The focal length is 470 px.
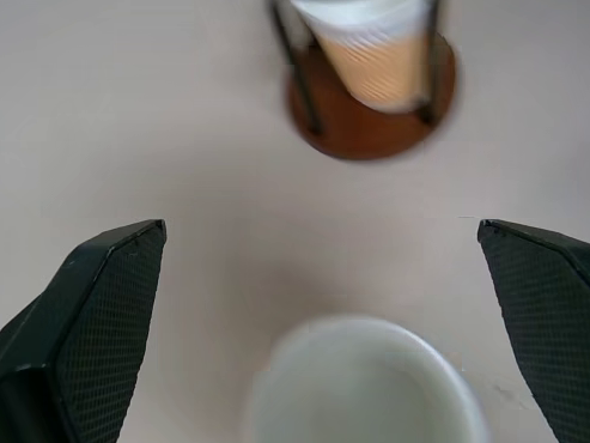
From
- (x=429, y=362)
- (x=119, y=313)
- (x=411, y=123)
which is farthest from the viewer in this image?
(x=411, y=123)

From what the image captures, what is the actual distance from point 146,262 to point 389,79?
0.187 m

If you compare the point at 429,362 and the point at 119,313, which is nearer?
the point at 119,313

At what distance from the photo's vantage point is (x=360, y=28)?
0.205 m

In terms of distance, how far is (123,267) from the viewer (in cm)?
7.9

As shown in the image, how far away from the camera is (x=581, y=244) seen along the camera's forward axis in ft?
0.264

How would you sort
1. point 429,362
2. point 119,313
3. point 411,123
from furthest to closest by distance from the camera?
point 411,123
point 429,362
point 119,313

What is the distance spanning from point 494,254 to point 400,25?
0.140 m

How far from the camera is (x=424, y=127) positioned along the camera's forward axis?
271mm

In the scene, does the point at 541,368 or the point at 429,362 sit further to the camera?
the point at 429,362

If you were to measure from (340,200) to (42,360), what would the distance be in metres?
0.231

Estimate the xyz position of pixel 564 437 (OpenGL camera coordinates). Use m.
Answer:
(0.043, -0.035, -0.079)

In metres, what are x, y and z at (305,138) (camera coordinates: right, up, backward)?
(0.006, 0.051, -0.291)

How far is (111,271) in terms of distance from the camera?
74 millimetres

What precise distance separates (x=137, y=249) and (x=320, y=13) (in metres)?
0.157

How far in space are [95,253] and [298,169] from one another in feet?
0.728

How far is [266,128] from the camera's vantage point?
11.95 inches

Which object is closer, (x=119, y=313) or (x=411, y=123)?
(x=119, y=313)

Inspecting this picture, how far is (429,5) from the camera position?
19.9 centimetres

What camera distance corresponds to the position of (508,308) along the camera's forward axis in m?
0.098

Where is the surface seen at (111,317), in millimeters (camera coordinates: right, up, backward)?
(-29, -15, -73)

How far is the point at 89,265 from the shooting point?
7.2 centimetres
